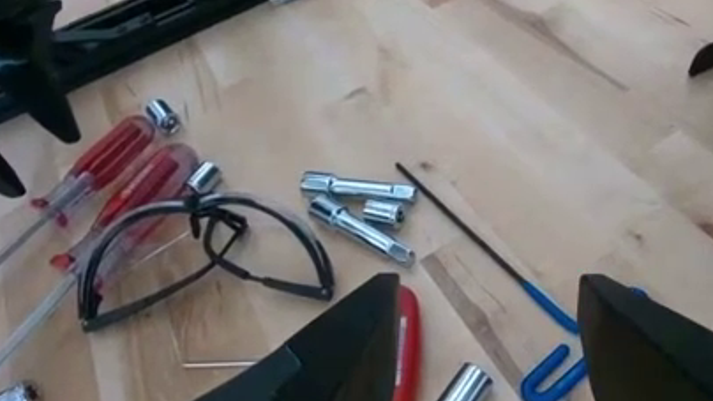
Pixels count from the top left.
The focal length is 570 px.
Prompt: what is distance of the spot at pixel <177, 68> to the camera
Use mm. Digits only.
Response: 500

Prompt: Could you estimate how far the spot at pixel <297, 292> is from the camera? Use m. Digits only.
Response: 0.315

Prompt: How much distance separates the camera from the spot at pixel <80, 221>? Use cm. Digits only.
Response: 40.7

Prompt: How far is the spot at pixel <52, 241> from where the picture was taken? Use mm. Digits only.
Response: 403

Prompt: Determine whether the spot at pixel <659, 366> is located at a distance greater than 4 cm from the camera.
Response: Yes.

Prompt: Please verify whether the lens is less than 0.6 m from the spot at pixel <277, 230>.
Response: Yes.

